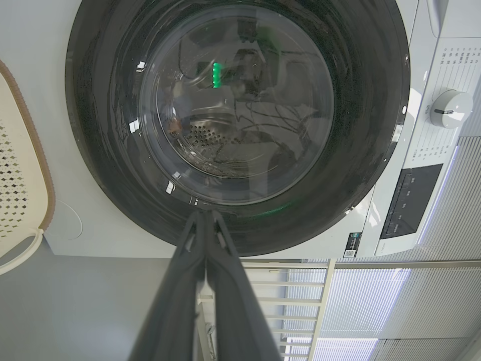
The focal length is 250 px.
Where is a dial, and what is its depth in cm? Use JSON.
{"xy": [450, 108], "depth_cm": 31.2}
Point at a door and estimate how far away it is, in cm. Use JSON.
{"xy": [368, 125], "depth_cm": 30.7}
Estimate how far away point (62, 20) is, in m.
0.324
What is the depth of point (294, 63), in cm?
33.0
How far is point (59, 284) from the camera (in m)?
0.573
